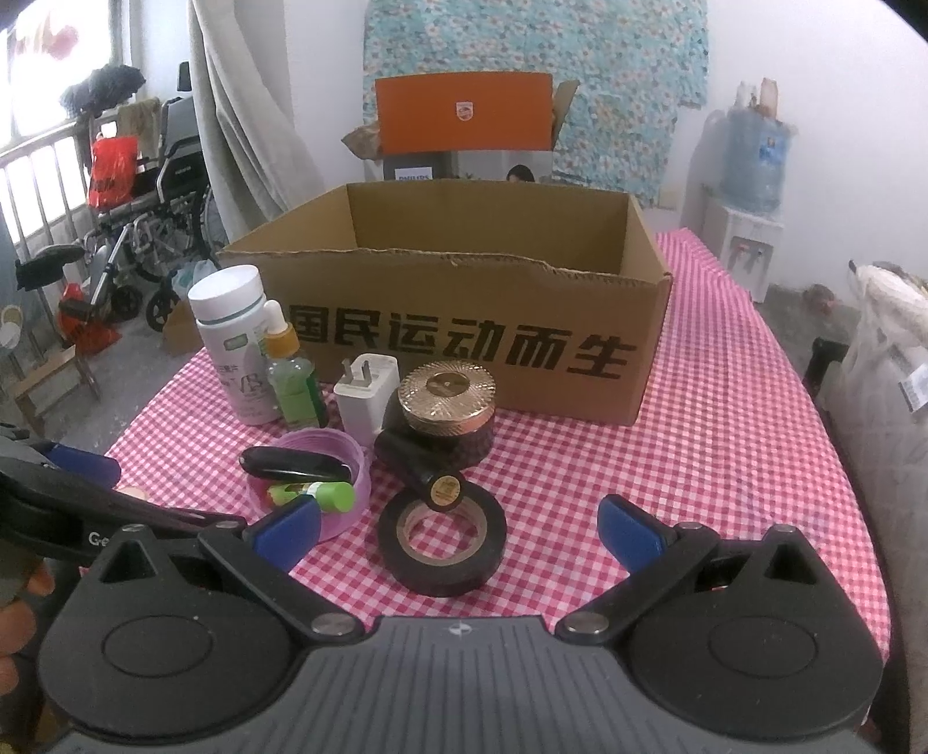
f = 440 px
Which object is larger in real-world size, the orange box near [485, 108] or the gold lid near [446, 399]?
orange box

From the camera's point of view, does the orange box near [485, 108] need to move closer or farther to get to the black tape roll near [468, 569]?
closer

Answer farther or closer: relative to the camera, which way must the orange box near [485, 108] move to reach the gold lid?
closer

